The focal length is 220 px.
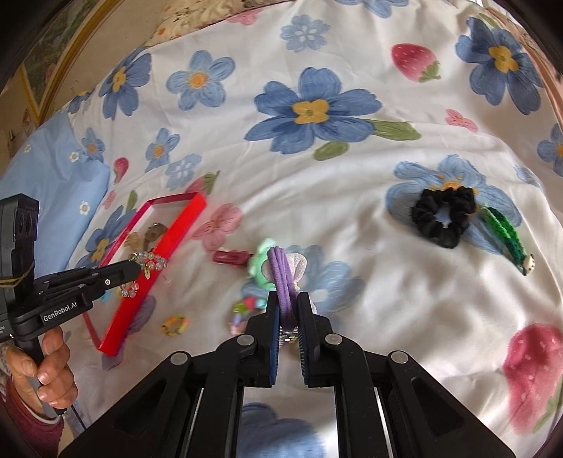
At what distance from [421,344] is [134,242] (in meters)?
0.455

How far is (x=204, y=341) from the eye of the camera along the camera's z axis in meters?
0.176

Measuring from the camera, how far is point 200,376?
0.192 ft

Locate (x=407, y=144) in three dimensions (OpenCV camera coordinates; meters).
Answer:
(0.185, -0.145, 0.267)

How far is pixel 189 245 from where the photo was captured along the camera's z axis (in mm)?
279

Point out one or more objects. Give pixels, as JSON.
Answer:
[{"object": "purple hair tie", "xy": [282, 278]}]

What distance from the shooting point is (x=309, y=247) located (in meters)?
0.211

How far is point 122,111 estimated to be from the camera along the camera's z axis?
43.3 centimetres

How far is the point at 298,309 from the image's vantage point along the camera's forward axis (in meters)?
0.098

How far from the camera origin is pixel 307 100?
402 mm

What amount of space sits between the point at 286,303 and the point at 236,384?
0.186 ft

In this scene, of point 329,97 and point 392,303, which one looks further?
point 329,97

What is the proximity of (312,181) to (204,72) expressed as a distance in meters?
0.421

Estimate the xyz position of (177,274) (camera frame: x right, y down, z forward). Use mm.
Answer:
(-139, 44, 251)

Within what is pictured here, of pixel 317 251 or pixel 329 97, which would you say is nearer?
pixel 317 251

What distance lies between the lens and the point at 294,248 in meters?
0.216

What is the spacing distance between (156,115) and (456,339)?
72.9 centimetres

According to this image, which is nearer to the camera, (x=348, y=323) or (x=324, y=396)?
(x=324, y=396)
